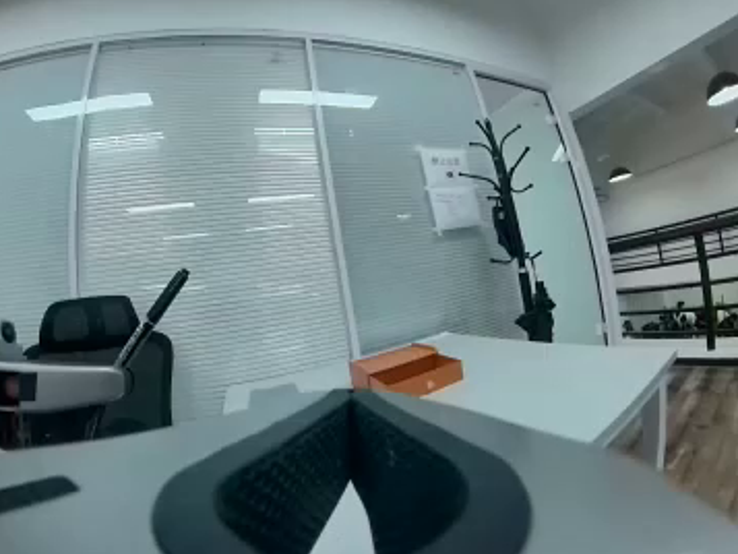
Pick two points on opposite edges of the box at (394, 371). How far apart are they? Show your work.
Actual size ≈ 30.5 cm
Edge pixels: (352, 371), (462, 371)
Size in pixels = 462 - 352 = 110 px
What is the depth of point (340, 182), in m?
1.446
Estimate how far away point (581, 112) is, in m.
2.198
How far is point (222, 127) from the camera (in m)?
1.303
